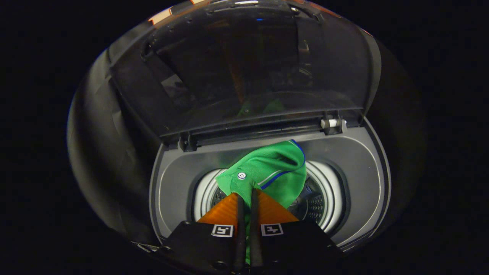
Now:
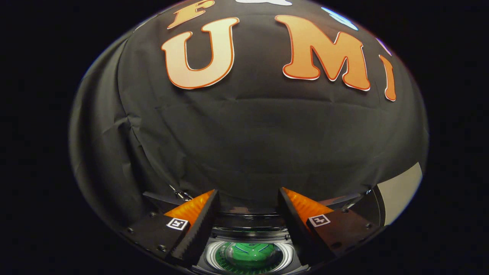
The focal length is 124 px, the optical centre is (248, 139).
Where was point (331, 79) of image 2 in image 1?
out of view
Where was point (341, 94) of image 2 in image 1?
out of view
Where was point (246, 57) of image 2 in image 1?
out of view
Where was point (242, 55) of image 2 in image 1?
out of view
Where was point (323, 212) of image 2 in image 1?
on the gripper
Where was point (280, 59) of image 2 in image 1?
out of view
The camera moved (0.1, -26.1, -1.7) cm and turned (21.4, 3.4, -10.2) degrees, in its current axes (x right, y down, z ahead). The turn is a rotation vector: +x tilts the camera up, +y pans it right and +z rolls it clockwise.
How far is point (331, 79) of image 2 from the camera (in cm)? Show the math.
Match in image 1: out of view, so can't triangulate
Depth by eye: about 29.8 cm
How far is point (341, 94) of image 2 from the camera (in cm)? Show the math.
Match in image 1: out of view, so can't triangulate
Depth by eye: about 31.7 cm
